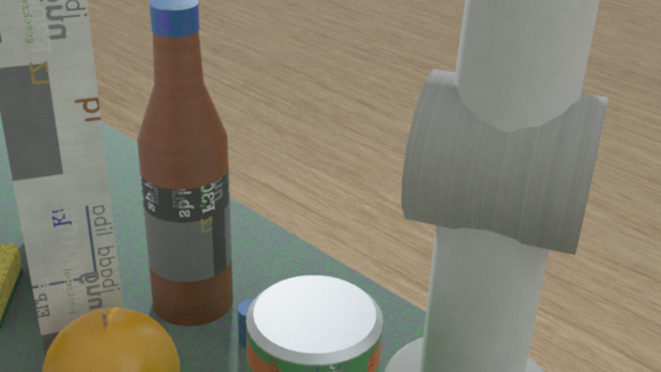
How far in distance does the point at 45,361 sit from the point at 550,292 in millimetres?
1765

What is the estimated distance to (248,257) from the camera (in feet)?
2.238

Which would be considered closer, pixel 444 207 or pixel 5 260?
pixel 444 207

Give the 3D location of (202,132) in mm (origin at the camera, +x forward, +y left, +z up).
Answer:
(540, 83, 34)

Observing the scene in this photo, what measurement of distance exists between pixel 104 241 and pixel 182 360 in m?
0.114

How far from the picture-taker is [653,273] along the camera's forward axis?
7.161 feet

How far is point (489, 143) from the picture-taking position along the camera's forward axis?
398 millimetres

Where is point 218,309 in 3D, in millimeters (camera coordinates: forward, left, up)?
(610, 82, -90)

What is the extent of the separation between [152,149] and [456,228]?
0.215 metres

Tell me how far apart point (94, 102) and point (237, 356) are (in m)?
0.211

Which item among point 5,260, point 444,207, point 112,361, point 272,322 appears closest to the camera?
point 444,207

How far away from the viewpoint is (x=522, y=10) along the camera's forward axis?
37.5cm

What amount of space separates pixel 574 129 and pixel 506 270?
0.085m

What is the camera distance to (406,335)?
0.605 m

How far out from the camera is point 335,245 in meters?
2.249

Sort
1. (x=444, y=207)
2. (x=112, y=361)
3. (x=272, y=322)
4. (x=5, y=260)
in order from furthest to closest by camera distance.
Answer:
(x=5, y=260), (x=112, y=361), (x=272, y=322), (x=444, y=207)

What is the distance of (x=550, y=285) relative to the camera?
2.123m

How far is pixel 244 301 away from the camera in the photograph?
0.586 m

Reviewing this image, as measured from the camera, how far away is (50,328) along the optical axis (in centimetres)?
52.6

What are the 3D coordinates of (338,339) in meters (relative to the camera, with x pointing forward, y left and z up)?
(0.432, -0.004, -0.079)

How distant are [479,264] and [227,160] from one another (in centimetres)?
20.9

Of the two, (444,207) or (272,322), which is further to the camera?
(272,322)
